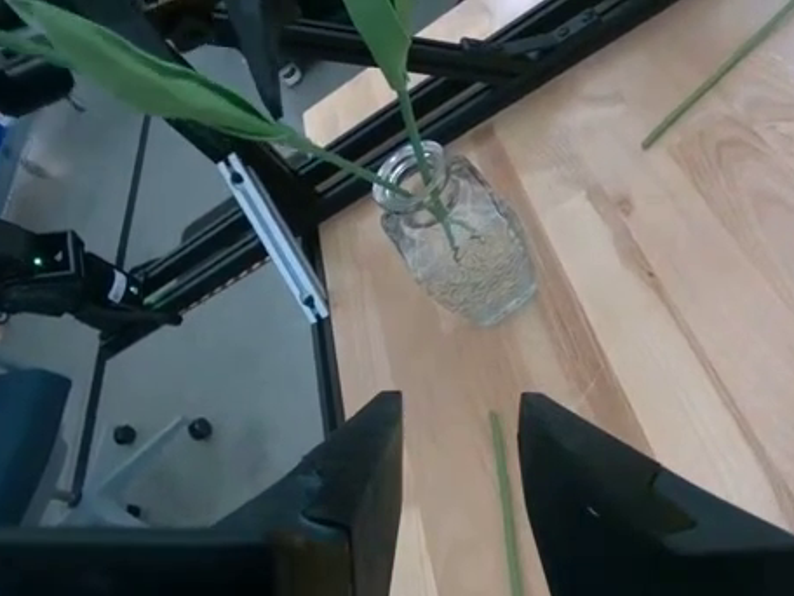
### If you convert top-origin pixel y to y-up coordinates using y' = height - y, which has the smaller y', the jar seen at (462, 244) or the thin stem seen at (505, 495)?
the thin stem

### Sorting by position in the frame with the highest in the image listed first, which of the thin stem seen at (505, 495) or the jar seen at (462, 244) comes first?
the jar

